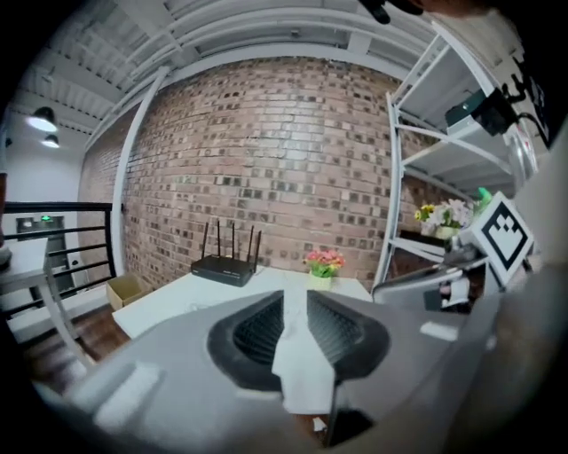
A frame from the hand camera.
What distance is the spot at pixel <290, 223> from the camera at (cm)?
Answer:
68.0 cm
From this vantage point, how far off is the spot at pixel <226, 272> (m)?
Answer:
0.475 m
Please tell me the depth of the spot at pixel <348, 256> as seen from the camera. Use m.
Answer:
0.664 m
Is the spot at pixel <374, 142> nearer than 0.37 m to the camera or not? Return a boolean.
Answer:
false
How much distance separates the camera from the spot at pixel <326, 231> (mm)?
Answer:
667 mm
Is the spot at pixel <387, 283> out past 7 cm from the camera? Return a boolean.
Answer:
true
